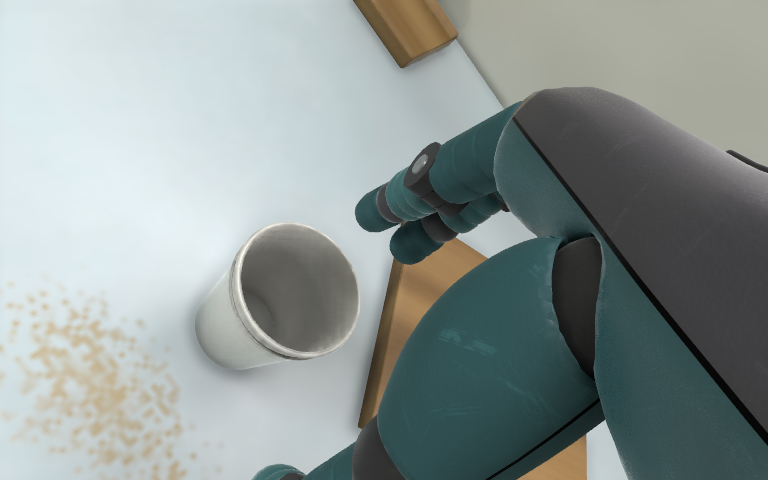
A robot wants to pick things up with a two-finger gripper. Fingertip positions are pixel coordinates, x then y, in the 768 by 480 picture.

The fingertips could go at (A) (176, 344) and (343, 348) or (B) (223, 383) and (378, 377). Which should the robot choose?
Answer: A

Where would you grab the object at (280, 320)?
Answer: [[216, 230], [313, 388]]

